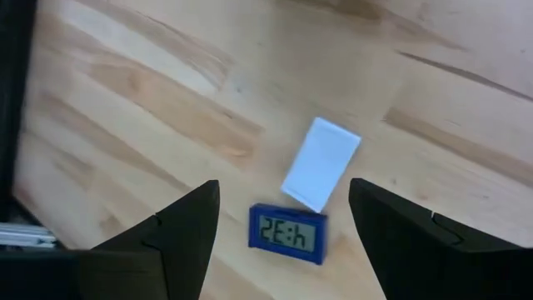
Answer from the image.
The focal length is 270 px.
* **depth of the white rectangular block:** 19.0 centimetres
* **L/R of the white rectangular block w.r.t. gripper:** right
